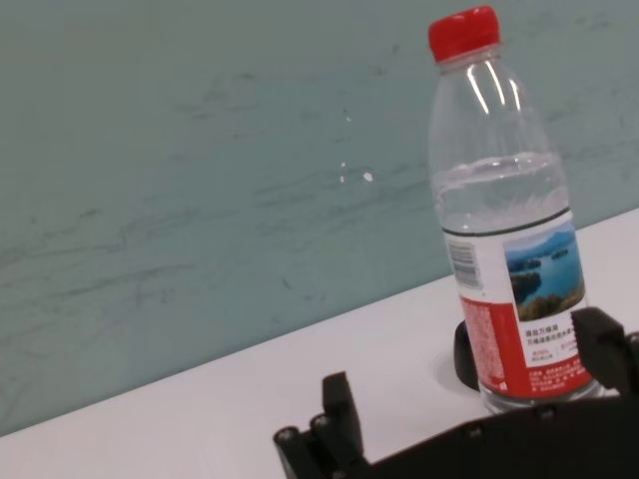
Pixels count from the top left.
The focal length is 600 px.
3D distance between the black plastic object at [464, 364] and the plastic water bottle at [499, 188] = 16.2 cm
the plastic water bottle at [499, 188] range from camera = 27.7 cm
